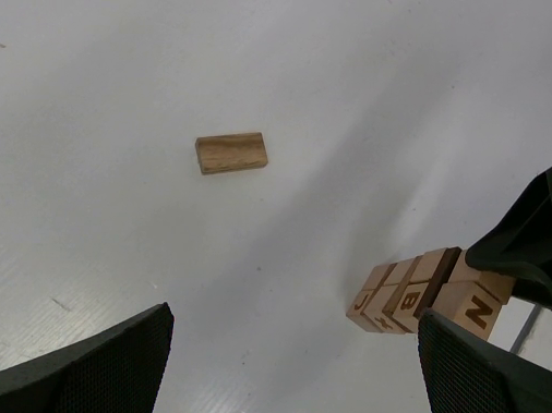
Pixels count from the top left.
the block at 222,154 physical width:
3.2 centimeters
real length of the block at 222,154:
6.1 centimeters
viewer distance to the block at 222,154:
37.4 centimeters
